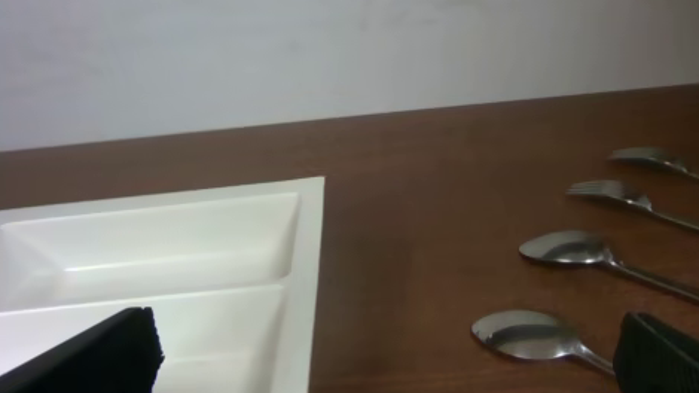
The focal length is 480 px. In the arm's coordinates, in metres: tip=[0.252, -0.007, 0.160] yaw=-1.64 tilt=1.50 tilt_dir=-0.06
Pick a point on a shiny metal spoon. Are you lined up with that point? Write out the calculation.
Shiny metal spoon: at (527, 335)
Spot straight below the gripper: below the image
Offset right in the image: about 0.076 m
Offset up in the image: about 0.150 m
Image right, in the arm's axes = (cos(yaw), sin(yaw)) = (cos(-1.64), sin(-1.64)) = (-0.069, -0.998)
Image up, in the arm's axes = (-sin(yaw), cos(yaw)) = (0.998, -0.069)
Move = offset right * image right + offset up * image up = 0.076 * (-0.069, -0.998) + 0.150 * (0.998, -0.069) = (0.144, -0.086) m
Goal = tip + move = (0.252, -0.007) + (0.144, -0.086) = (0.396, -0.093) m
Length of the move = sqrt(0.144^2 + (-0.086)^2) = 0.168 m
Lined up (within 0.02 m)? 0.168 >= 0.02, so no
